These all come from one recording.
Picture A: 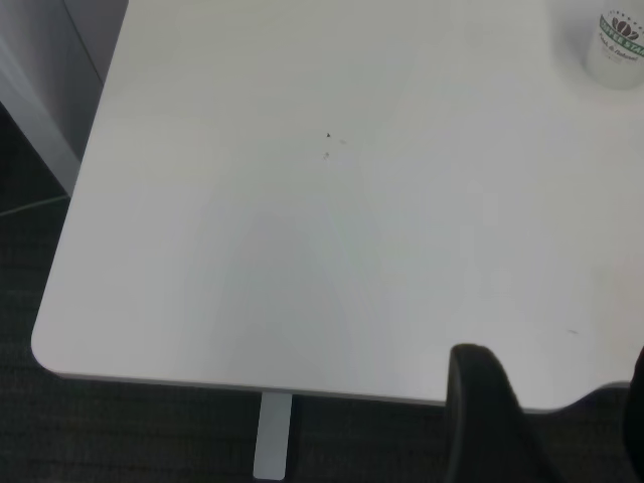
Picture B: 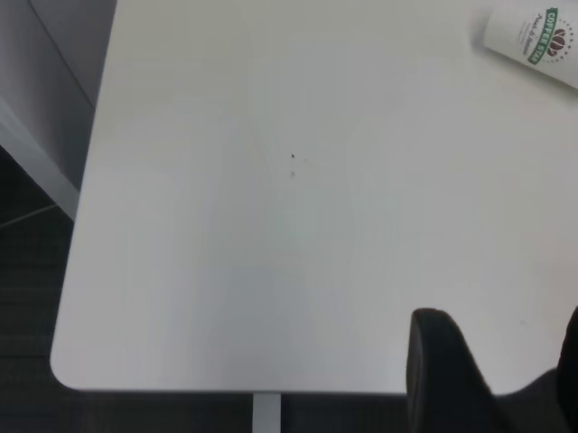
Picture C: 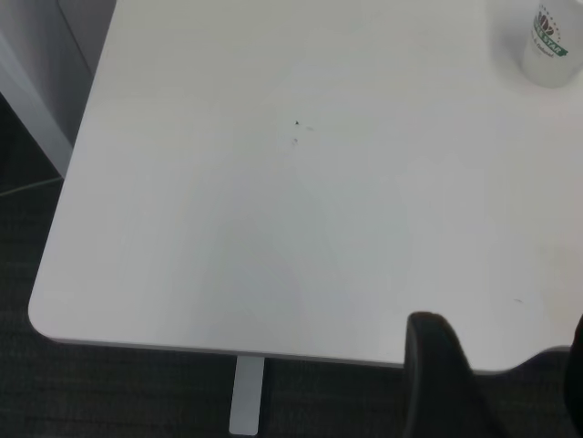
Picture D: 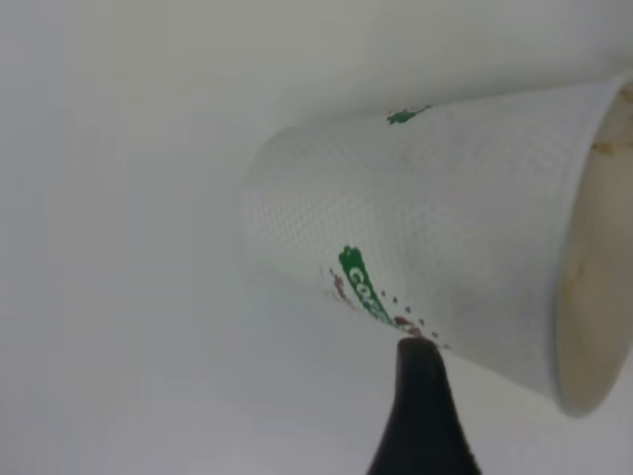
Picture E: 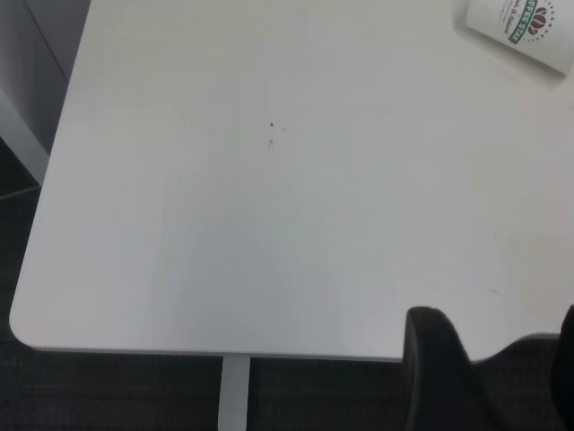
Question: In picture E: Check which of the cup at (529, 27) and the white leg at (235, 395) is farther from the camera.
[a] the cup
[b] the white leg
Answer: [b] the white leg

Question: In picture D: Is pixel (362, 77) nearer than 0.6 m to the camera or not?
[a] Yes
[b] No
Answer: [a] Yes

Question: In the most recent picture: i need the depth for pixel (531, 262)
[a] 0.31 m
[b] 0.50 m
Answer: [b] 0.50 m

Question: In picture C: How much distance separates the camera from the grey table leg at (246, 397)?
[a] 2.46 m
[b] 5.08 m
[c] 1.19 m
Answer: [c] 1.19 m

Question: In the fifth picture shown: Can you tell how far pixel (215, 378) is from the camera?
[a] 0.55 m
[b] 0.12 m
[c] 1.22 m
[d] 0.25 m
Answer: [c] 1.22 m

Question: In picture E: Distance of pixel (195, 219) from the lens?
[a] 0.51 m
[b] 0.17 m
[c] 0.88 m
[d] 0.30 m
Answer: [a] 0.51 m

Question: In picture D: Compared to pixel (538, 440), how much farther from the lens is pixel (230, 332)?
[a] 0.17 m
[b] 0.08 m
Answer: [b] 0.08 m

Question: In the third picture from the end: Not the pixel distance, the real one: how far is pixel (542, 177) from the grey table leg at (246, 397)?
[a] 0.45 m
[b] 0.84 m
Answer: [b] 0.84 m

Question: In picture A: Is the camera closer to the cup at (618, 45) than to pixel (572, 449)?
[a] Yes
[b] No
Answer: [a] Yes

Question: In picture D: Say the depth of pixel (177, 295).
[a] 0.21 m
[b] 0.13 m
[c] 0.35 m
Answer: [c] 0.35 m

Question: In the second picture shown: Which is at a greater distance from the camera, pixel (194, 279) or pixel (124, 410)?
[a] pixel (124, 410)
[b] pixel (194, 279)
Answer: [a] pixel (124, 410)

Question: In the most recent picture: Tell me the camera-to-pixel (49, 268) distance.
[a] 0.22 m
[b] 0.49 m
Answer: [b] 0.49 m

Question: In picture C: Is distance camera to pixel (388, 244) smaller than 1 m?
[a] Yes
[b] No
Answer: [a] Yes

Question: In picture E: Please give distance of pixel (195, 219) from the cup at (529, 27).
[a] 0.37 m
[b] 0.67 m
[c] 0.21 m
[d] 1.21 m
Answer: [a] 0.37 m

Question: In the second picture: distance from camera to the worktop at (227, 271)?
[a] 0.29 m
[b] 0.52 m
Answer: [b] 0.52 m

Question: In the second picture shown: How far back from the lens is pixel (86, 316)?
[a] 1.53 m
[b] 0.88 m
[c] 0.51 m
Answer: [c] 0.51 m

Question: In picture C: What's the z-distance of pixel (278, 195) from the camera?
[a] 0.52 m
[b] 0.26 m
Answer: [a] 0.52 m

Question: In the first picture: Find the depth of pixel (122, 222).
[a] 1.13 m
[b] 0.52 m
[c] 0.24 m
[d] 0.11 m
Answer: [b] 0.52 m

